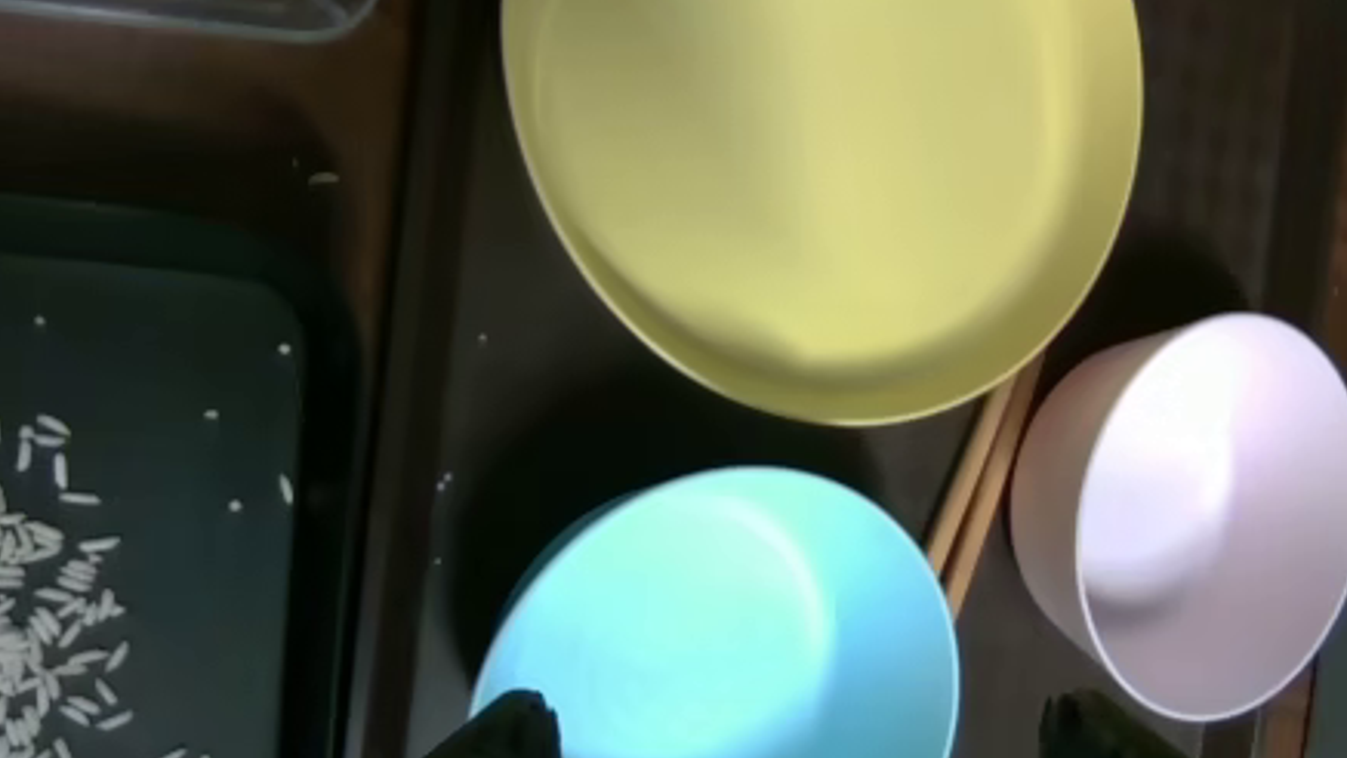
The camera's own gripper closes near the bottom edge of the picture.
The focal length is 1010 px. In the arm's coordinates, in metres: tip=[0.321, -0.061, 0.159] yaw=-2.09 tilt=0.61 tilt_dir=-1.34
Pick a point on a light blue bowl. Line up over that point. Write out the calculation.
Light blue bowl: at (728, 636)
Where the gripper would land: (482, 489)
Error right in the image: about 0.064 m
Error up in the image: about -0.043 m
Image right, in the arm's axes = (cos(yaw), sin(yaw)) = (cos(-2.09), sin(-2.09)) = (-0.496, -0.868)
Image up, in the arm's axes = (-sin(yaw), cos(yaw)) = (0.868, -0.496)
Move = error right * image right + error up * image up = 0.064 * (-0.496, -0.868) + (-0.043) * (0.868, -0.496) = (-0.069, -0.034) m
Target = tip + move = (0.321, -0.061) + (-0.069, -0.034) = (0.252, -0.095) m
Distance to move = sqrt((-0.069)^2 + (-0.034)^2) = 0.077 m
Lined up to begin with (within 0.02 m)? 0.077 >= 0.02, so no
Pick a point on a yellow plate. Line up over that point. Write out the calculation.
Yellow plate: at (824, 50)
Where the gripper would land: (482, 489)
Error right in the image: about 0.089 m
Error up in the image: about 0.114 m
Image right, in the arm's axes = (cos(yaw), sin(yaw)) = (cos(-2.09), sin(-2.09)) = (-0.496, -0.868)
Image up, in the arm's axes = (-sin(yaw), cos(yaw)) = (0.868, -0.496)
Move = error right * image right + error up * image up = 0.089 * (-0.496, -0.868) + 0.114 * (0.868, -0.496) = (0.055, -0.134) m
Target = tip + move = (0.321, -0.061) + (0.055, -0.134) = (0.376, -0.195) m
Distance to move = sqrt(0.055^2 + (-0.134)^2) = 0.145 m
Lined up to begin with (within 0.02 m)? 0.145 >= 0.02, so no
